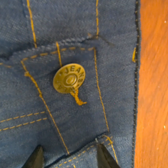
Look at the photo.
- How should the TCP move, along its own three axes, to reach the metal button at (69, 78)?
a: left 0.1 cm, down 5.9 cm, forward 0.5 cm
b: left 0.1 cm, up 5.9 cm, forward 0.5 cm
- b
